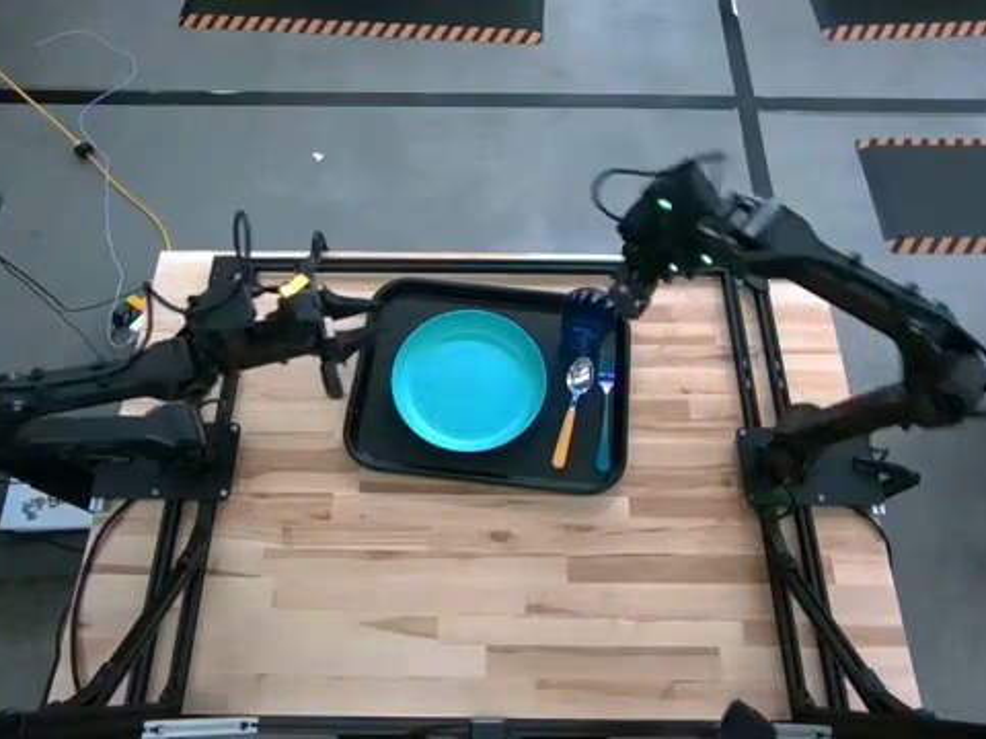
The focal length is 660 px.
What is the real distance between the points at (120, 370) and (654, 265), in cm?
66.2
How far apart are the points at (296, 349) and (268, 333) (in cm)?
4.0
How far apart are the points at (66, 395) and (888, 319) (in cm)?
87.3
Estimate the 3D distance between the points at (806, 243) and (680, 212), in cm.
13.5
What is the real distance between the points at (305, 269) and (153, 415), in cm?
30.1
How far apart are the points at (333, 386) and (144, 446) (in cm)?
30.4
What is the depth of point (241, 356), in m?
0.804
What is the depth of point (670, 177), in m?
0.746
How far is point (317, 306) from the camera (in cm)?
85.3
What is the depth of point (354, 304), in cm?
85.0
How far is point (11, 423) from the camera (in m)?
0.710
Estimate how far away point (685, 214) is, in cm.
74.3
